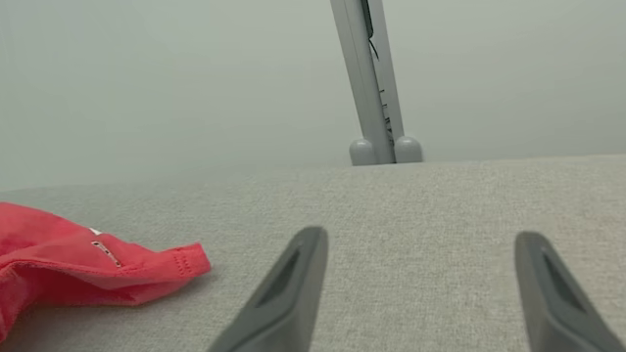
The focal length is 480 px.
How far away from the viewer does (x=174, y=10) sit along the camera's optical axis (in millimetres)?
727

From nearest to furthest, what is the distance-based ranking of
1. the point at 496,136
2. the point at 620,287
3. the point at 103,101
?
1. the point at 620,287
2. the point at 496,136
3. the point at 103,101

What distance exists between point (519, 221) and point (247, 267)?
0.171m

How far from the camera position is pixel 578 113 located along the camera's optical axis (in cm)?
58.5

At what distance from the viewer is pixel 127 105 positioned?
84.6cm

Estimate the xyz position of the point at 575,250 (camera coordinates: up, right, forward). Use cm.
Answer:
(-4.0, 14.4, 24.1)

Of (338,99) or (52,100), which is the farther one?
(52,100)

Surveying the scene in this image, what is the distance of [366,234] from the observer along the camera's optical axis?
1.014 feet

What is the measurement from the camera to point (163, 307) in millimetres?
297

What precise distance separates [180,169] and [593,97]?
0.661m

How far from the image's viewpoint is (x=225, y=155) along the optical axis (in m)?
0.837

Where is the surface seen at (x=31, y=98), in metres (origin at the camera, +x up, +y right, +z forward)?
(0.124, -0.449, 0.909)

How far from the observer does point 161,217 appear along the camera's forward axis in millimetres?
411

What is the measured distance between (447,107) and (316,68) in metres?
0.187

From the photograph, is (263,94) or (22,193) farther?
(263,94)

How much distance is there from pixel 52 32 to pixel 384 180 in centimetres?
65.4

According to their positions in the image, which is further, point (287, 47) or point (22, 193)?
point (287, 47)

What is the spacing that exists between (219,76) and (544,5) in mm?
458

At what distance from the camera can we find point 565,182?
0.308 meters

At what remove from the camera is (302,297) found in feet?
0.289

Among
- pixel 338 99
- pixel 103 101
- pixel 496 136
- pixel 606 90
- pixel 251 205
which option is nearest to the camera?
pixel 251 205

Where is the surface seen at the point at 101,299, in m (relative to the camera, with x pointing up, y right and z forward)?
(-0.072, -0.119, 0.305)

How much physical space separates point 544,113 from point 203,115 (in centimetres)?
51.0
